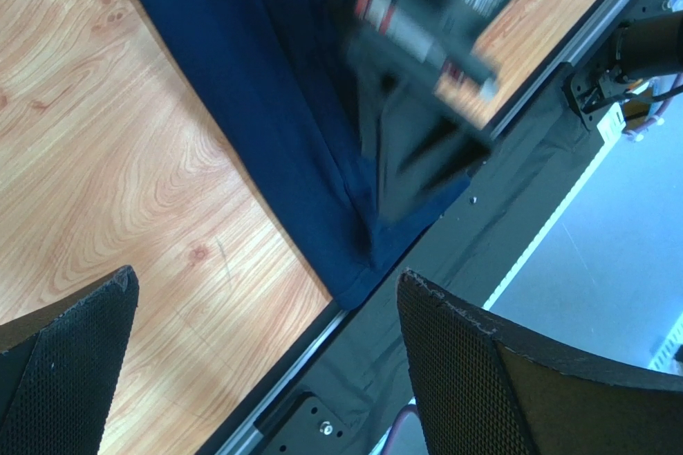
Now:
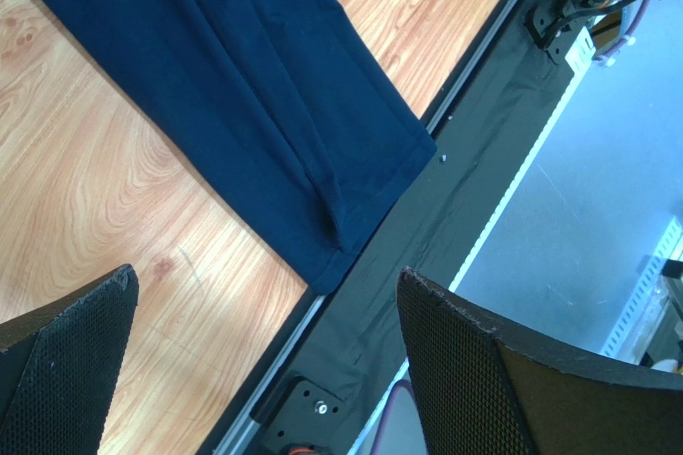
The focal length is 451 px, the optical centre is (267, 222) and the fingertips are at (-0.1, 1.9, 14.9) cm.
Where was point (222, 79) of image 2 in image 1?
[281, 86]
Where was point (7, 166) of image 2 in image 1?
[76, 129]
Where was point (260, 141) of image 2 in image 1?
[307, 150]
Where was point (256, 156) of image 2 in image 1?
[301, 163]
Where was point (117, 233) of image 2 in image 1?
[161, 212]
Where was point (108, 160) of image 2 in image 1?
[167, 140]
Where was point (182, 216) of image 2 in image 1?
[224, 207]
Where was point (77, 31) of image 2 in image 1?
[158, 21]
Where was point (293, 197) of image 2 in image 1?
[330, 208]
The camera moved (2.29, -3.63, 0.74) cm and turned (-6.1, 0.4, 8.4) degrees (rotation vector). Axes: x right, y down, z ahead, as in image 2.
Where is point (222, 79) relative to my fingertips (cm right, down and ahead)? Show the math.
Match in image 1: (281, 86)
Lens distortion: small
Without the rotation = (281, 86) rotated by (6.1, -0.4, -8.4) degrees = (254, 31)
Disparity in y = 31 − 79 = -48 px
Pixels from centre = 31 − 222 = -191 px
Depth = (focal length × move down − pixels from centre × move ahead) ÷ disparity = (451 × (-3.63) − (-191) × 0.74) ÷ (-48) = (-1637.13 − (-141.34)) ÷ (-48) = -1495.79 ÷ (-48) = 31.2 cm
Right of the camera = (x − centre x) × depth ÷ focal length = (222 − 267) × 31.2 ÷ 451 = -3.1 cm
Down from the camera = (y − centre y) × depth ÷ focal length = (79 − 222) × 31.2 ÷ 451 = -9.9 cm
Offset = (right, down, depth) − fingertips = (-3.1, -9.9, 31.2) − (-0.1, 1.9, 14.9) = (-3.0, -11.8, 16.3) cm
Between the fingers? no
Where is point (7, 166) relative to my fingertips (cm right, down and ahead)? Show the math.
Match in image 1: (76, 129)
Lens distortion: small
Without the rotation = (76, 129) rotated by (6.1, -0.4, -8.4) degrees = (52, 108)
Disparity in y = 108 − 166 = -58 px
Pixels from centre = 108 − 222 = -114 px
Depth = (focal length × move down − pixels from centre × move ahead) ÷ disparity = (451 × (-3.63) − (-114) × 0.74) ÷ (-58) = (-1637.13 − (-84.36)) ÷ (-58) = -1552.77 ÷ (-58) = 26.8 cm
Right of the camera ≈ -15.6 cm
Down from the camera ≈ -3.4 cm
Offset = (right, down, depth) − fingertips = (-15.6, -3.4, 26.8) − (-0.1, 1.9, 14.9) = (-15.5, -5.3, 11.9) cm
Between the fingers? no
